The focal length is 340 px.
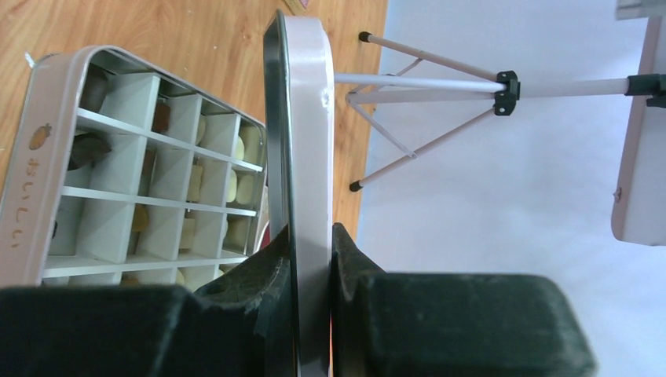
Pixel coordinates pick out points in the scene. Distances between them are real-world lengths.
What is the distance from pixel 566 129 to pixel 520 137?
7.7 cm

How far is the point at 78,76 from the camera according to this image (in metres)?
0.18

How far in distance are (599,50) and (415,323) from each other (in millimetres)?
812

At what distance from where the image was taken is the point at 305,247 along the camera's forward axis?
9.9 centimetres

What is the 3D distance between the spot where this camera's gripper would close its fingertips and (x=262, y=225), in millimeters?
202

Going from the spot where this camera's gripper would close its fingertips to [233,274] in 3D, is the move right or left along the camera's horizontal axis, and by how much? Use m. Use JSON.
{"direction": "left", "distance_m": 0.019}

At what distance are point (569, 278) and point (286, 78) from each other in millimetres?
670

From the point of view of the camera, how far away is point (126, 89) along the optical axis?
220mm

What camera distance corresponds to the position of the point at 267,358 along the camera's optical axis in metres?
0.07

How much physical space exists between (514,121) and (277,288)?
0.71m

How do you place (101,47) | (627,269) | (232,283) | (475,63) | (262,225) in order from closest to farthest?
(232,283)
(101,47)
(262,225)
(627,269)
(475,63)

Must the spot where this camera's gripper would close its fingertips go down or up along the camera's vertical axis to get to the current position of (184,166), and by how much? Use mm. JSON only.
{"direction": "up", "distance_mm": 33}

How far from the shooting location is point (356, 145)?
0.70 m

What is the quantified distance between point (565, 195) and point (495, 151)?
145 millimetres

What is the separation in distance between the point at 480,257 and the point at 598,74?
401 millimetres

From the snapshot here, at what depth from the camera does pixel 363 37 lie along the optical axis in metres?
0.67

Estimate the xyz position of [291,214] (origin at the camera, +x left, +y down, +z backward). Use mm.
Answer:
(11, 8, -95)

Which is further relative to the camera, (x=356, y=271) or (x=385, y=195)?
(x=385, y=195)

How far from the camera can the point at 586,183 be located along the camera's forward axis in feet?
1.94

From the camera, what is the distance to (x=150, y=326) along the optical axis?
3.2cm

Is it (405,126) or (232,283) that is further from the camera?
(405,126)

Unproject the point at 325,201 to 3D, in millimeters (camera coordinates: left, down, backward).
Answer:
(1, 4, -95)

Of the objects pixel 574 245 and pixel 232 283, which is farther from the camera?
pixel 574 245

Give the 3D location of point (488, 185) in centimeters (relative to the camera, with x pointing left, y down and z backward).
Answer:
(-31.0, -0.2, -65.7)

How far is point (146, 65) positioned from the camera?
8.62 inches

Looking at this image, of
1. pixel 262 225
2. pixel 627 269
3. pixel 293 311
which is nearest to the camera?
pixel 293 311

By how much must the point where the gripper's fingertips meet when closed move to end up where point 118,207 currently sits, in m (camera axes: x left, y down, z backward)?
(0.127, -0.005, -0.061)
